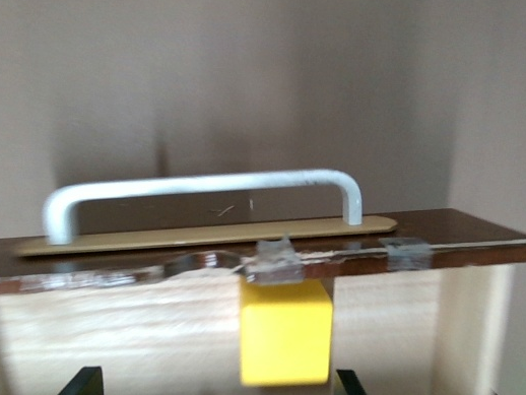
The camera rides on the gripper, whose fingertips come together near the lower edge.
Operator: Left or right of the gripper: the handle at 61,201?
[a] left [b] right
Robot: [a]
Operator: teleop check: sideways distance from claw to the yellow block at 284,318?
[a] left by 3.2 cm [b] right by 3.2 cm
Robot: [b]
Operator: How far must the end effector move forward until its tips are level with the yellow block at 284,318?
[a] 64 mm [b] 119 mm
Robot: [a]
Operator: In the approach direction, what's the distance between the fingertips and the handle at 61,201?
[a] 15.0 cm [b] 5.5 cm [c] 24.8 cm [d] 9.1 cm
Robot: [b]
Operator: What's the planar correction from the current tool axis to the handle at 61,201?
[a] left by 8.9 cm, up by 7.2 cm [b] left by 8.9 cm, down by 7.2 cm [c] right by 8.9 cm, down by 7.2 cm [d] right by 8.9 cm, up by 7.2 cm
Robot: [a]
